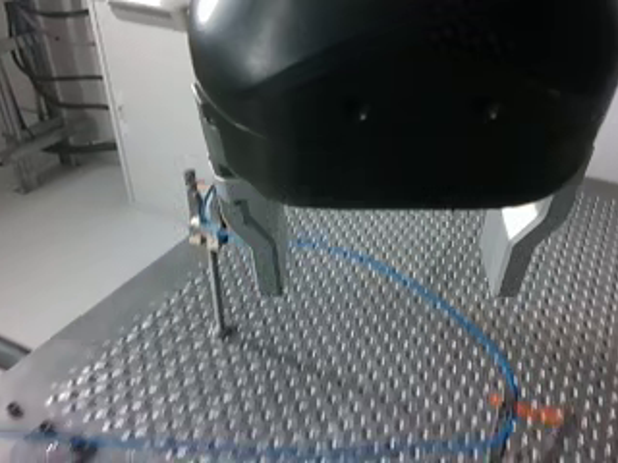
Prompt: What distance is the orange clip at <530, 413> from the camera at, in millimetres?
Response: 474 mm.

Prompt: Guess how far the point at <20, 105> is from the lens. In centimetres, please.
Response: 226.8 cm.

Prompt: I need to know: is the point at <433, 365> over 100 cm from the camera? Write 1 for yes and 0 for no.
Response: 0

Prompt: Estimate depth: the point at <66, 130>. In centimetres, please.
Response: 226.1 cm.

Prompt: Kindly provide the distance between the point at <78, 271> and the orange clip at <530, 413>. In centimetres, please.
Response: 157.8 cm.

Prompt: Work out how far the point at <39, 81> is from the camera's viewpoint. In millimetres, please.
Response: 2159 mm.

